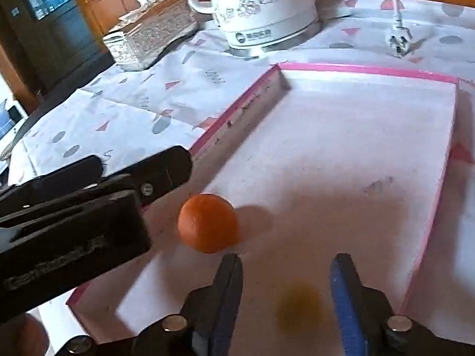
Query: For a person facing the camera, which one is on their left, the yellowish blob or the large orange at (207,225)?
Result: the yellowish blob
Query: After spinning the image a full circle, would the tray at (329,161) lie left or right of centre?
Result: right
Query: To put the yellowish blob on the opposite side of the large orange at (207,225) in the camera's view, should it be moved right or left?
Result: left
